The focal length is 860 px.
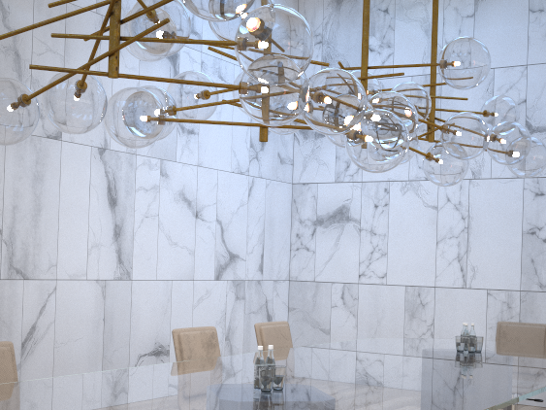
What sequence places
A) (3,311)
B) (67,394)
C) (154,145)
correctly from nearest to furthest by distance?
(67,394) → (3,311) → (154,145)

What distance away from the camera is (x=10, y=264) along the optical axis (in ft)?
23.9

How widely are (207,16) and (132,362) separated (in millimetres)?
6231

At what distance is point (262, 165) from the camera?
10558 mm

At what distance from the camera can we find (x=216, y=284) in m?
9.74

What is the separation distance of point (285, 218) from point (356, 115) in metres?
7.44

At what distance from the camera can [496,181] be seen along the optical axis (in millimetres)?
9699

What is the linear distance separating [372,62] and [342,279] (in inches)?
106

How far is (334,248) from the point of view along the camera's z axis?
1075 centimetres

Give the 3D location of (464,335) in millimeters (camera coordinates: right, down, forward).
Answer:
(1475, 1007, 6582)

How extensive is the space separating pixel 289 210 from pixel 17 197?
4.42 metres

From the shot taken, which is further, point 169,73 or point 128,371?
point 169,73

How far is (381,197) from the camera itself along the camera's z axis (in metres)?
10.5

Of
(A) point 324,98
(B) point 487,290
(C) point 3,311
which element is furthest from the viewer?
(B) point 487,290

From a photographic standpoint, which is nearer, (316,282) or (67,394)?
(67,394)

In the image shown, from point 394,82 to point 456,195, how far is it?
1614 mm

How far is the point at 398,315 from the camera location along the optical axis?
10213 millimetres

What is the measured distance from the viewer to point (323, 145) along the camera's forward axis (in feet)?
35.9

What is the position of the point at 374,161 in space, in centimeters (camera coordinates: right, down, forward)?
(44, -19, 374)

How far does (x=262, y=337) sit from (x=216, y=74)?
408cm

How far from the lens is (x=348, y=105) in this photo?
3549mm

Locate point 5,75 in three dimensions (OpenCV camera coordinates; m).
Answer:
(-2.24, -1.08, 7.28)

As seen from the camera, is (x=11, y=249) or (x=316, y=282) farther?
(x=316, y=282)
